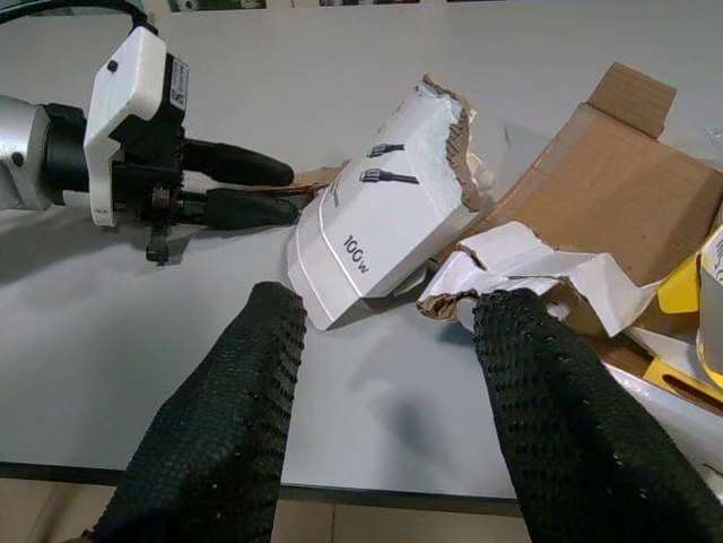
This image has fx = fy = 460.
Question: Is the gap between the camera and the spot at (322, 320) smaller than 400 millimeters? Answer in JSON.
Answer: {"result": true}

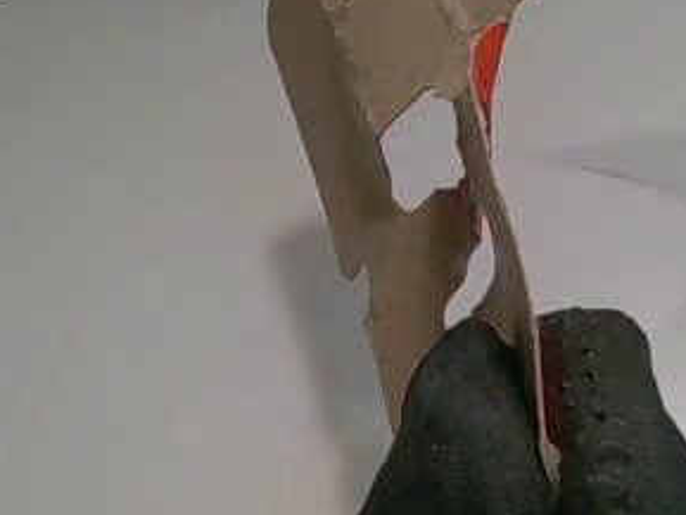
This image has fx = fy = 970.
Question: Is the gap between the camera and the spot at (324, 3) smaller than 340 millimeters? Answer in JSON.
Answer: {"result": true}

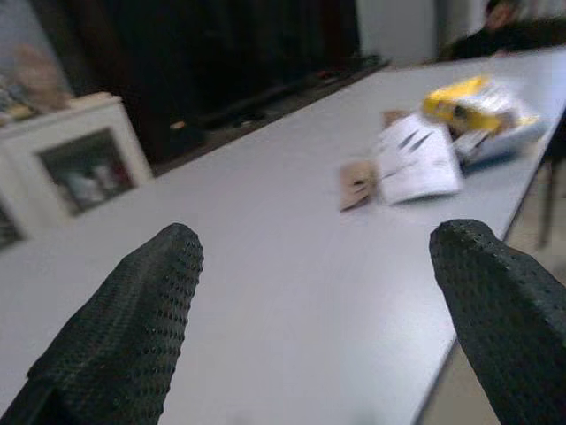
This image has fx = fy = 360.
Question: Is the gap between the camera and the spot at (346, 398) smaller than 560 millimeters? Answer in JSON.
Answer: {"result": true}

